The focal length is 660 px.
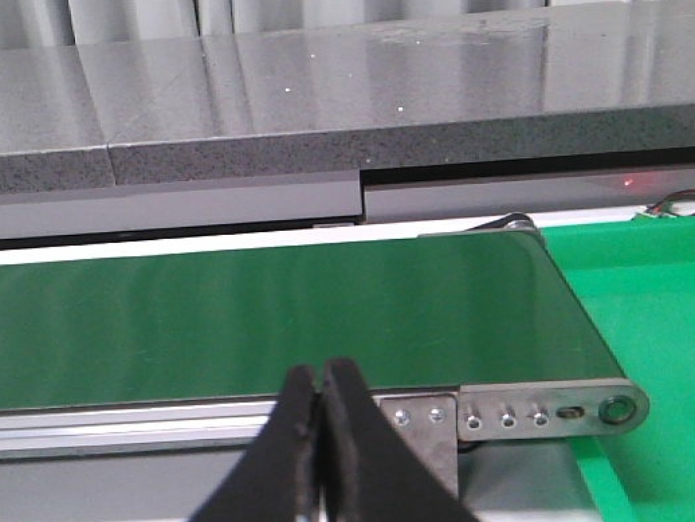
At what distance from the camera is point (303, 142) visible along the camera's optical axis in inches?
22.65

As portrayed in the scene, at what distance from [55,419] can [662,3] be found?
1101mm

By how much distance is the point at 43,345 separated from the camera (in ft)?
1.139

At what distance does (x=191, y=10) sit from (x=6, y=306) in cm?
90.4

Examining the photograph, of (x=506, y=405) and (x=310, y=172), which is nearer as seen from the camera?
(x=506, y=405)

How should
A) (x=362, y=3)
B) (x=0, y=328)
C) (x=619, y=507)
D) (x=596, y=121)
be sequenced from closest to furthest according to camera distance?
1. (x=619, y=507)
2. (x=0, y=328)
3. (x=596, y=121)
4. (x=362, y=3)

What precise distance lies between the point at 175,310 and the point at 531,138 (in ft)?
1.165

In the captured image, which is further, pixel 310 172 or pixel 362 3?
pixel 362 3

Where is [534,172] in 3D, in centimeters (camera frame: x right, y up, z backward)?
(17.0, 8.1, -61.1)

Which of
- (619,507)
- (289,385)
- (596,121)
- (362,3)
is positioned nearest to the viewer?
(289,385)

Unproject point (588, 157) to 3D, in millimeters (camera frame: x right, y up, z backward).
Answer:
(215, 93, -602)

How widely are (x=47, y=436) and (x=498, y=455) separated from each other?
0.226 meters

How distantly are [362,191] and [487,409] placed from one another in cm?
34.2

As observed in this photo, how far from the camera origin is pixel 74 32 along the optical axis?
45.61 inches

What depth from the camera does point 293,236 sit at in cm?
61.1

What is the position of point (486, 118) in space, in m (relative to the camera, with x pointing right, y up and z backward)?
(0.119, 0.123, -0.572)

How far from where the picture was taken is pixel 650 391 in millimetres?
392

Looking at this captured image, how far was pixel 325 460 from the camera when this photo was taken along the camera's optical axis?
9.0 centimetres

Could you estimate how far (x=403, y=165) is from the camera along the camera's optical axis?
1.917 feet

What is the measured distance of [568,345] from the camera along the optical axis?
0.322m

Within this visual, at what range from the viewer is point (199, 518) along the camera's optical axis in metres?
0.071

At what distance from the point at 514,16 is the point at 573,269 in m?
0.668
